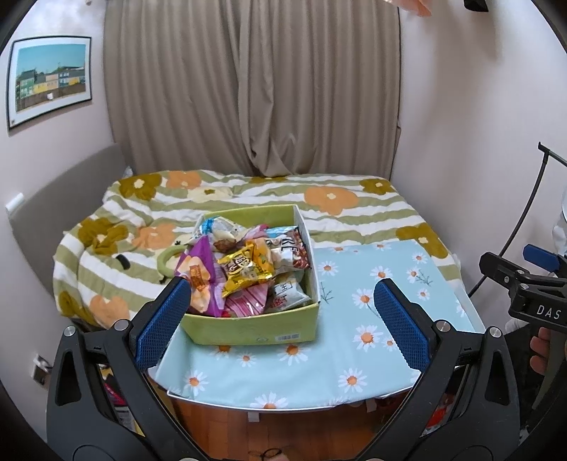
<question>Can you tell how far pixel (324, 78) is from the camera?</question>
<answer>About 113.9 centimeters.</answer>
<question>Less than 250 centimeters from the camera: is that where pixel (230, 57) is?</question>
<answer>yes</answer>
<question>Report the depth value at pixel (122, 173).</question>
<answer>I'd estimate 114.2 centimeters.</answer>
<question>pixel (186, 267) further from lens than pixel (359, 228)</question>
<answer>no</answer>
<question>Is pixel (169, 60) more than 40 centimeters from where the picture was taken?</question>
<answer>yes</answer>
